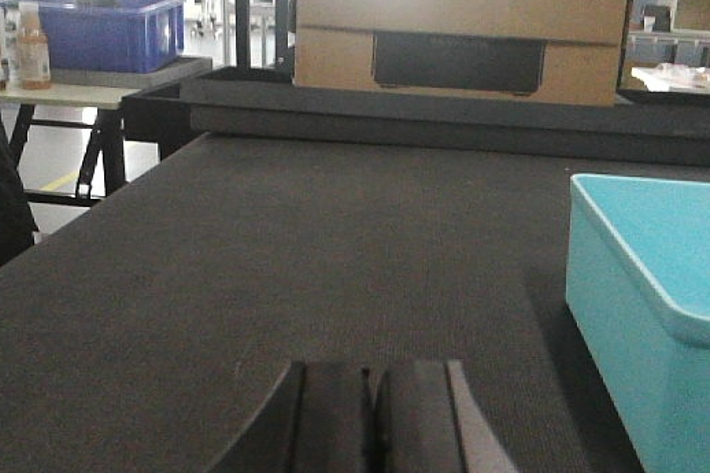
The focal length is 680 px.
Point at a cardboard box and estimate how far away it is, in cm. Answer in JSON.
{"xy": [461, 17], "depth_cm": 93.7}
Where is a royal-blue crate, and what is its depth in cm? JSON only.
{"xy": [102, 34], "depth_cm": 142.3}
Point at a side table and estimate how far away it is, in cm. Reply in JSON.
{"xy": [69, 93], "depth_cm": 133.9}
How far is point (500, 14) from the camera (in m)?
0.935
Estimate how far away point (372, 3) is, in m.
0.936
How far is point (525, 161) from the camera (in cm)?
92.8
